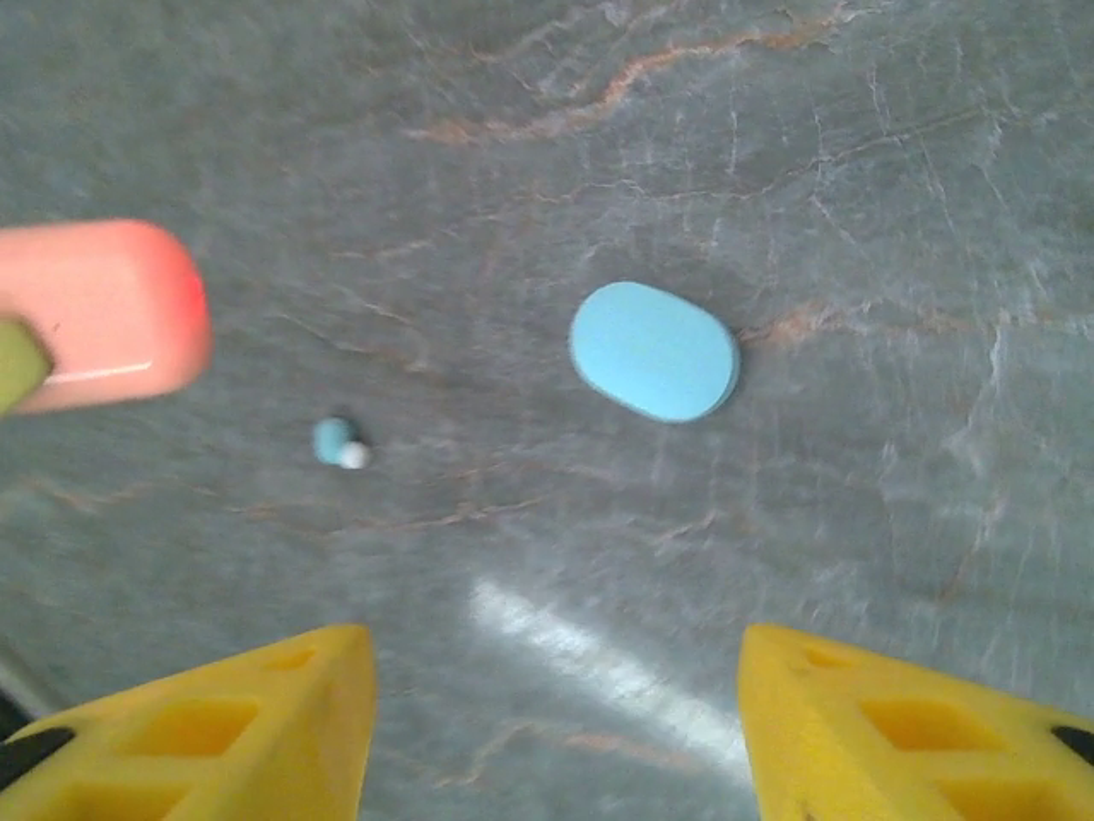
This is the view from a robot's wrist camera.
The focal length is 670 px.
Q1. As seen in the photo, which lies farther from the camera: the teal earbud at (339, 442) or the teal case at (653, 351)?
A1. The teal earbud

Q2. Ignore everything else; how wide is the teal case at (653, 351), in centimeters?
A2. Approximately 4.1 cm

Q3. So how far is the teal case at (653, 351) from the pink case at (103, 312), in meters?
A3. Approximately 0.158 m

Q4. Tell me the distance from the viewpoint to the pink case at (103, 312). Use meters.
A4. Approximately 0.158 m

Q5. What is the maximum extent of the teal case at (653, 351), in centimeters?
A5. Approximately 6.1 cm

